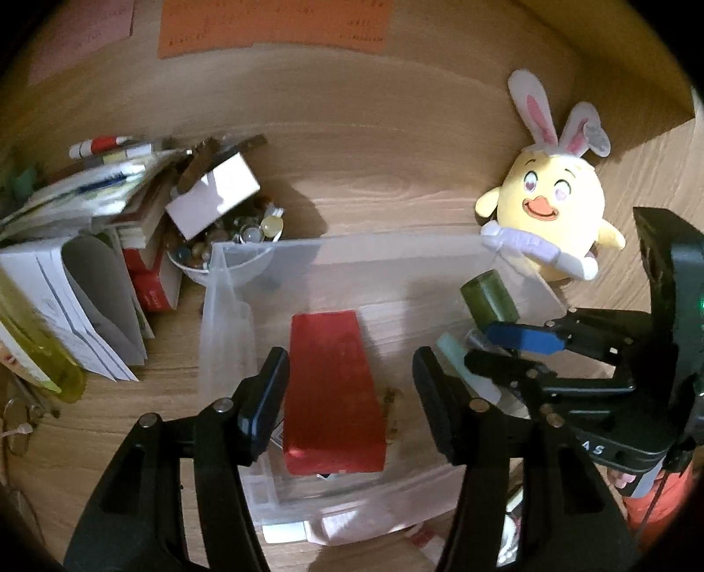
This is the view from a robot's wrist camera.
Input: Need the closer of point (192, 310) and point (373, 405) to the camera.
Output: Point (373, 405)
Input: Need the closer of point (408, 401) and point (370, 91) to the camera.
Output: Point (408, 401)
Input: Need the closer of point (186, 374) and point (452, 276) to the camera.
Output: Point (186, 374)
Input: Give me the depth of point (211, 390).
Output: 10.2 cm
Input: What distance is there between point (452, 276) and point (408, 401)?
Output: 12.9 cm
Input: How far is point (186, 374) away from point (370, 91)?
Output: 30.3 cm
